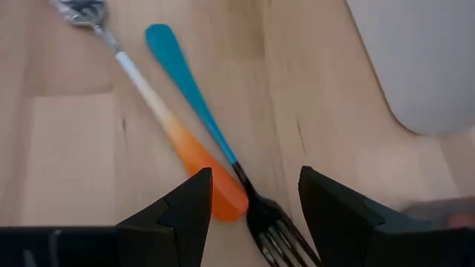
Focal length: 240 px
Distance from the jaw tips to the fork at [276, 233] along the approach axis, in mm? Around 6 mm
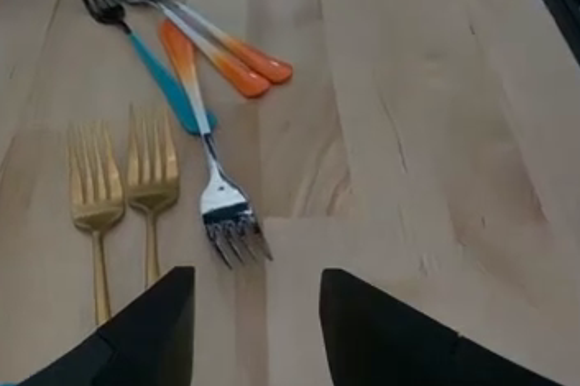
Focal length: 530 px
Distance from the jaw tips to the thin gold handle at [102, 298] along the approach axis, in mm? Around 116 mm
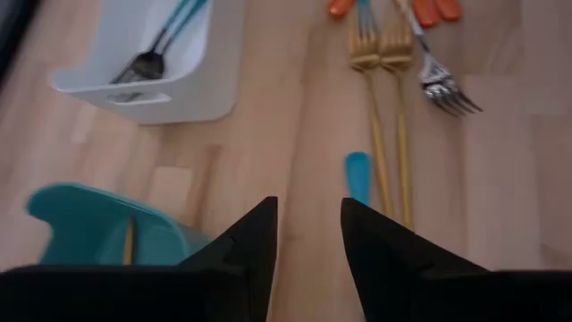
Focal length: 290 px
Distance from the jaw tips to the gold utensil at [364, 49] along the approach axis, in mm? Around 194 mm
